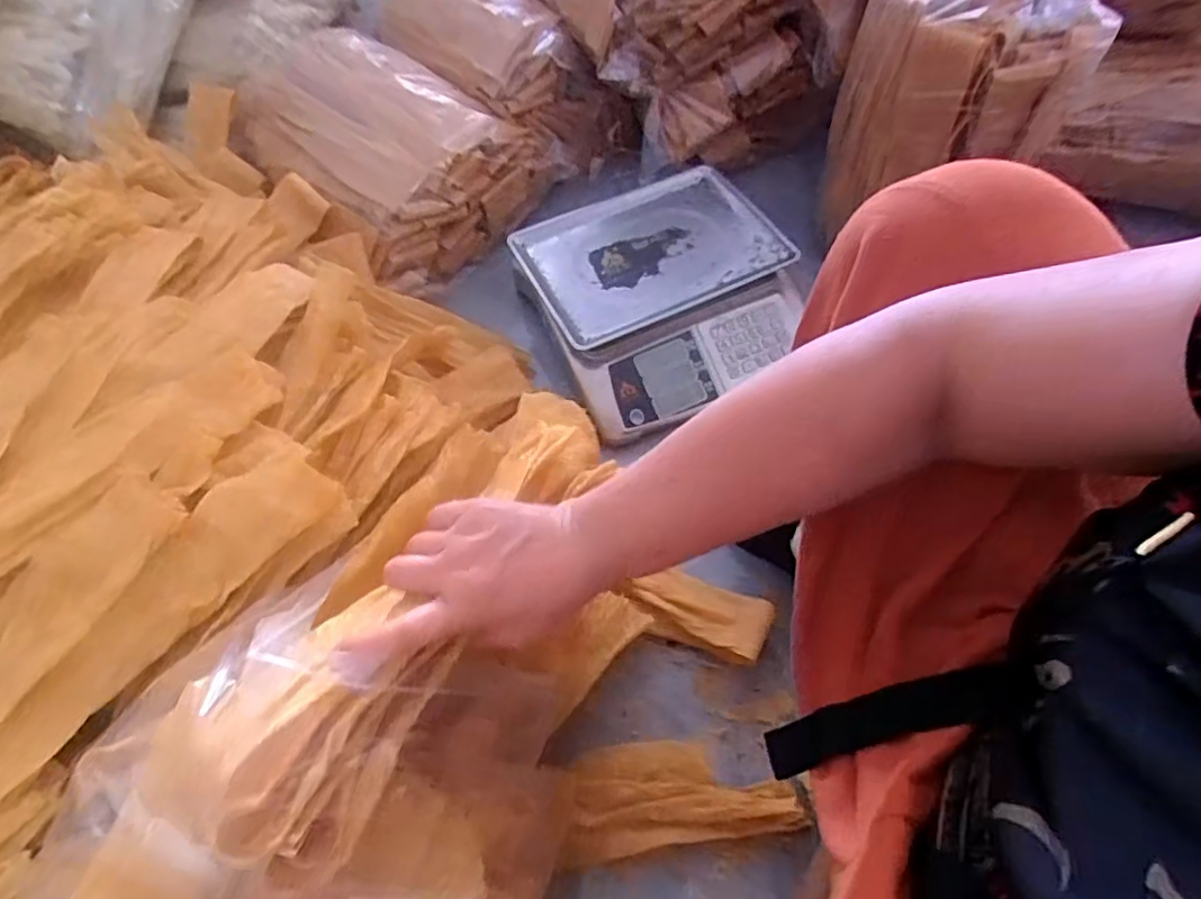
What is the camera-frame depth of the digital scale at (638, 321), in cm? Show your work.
Opposite edges: (571, 378), (799, 250)
True span parallel to the image plane ≈ 36.7 cm
Apparent span = √((799 − 571)² + (378 − 250)²) = 261 px
Focal length ≈ 650 px
Depth = focal length × true span / apparent span = 650 × 36.7 / 261 = 91.4 cm
